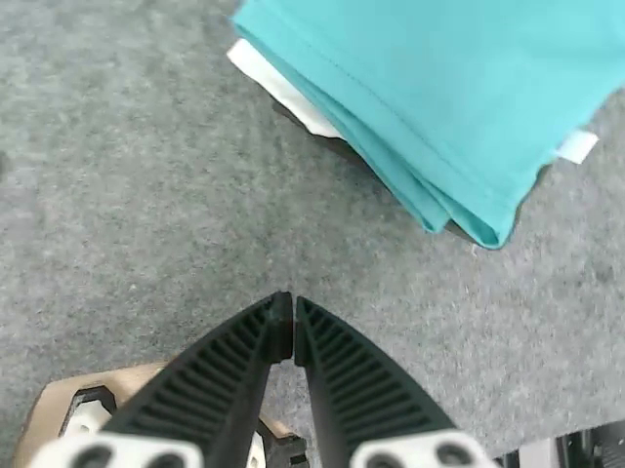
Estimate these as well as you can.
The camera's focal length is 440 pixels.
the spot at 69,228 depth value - 217 millimeters
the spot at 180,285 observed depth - 230 millimeters
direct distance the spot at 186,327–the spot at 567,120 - 210 millimeters
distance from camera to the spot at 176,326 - 231 millimeters
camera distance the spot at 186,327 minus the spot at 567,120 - 34 millimeters
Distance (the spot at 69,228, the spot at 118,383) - 83 millimeters
